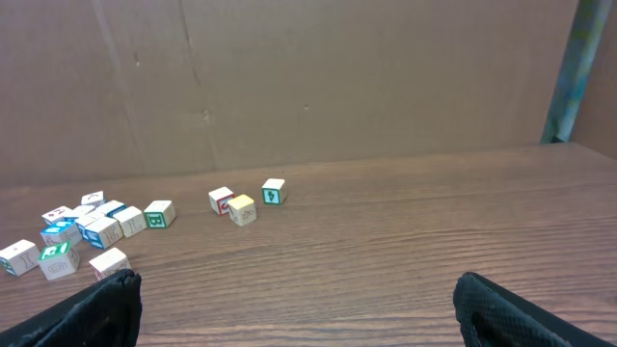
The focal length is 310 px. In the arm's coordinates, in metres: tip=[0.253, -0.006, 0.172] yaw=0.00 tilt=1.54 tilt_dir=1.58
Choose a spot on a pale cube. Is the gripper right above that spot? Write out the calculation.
Pale cube: at (243, 212)
Where the gripper would land: below the image
Offset right in the image ≈ -0.106 m
Offset up in the image ≈ 0.306 m
Image right, in the arm's axes = (cos(yaw), sin(yaw)) = (cos(0.00), sin(0.00)) = (1.000, 0.000)
Image up, in the arm's axes = (-sin(yaw), cos(yaw)) = (0.000, 1.000)
Move = offset right · image right + offset up · image up = -0.106 · (1.000, 0.000) + 0.306 · (0.000, 1.000) = (-0.106, 0.306) m
Goal = tip + move = (0.253, -0.006) + (-0.106, 0.306) = (0.147, 0.300) m
Distance to move = √((-0.106)² + 0.306²) = 0.324 m
Lined up (within 0.02 m)? 0.324 ≥ 0.02, so no
